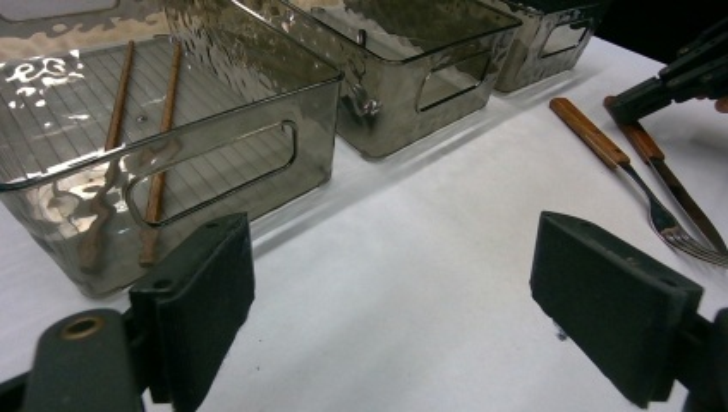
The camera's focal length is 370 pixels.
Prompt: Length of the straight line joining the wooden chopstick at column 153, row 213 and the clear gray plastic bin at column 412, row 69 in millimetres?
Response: about 171 mm

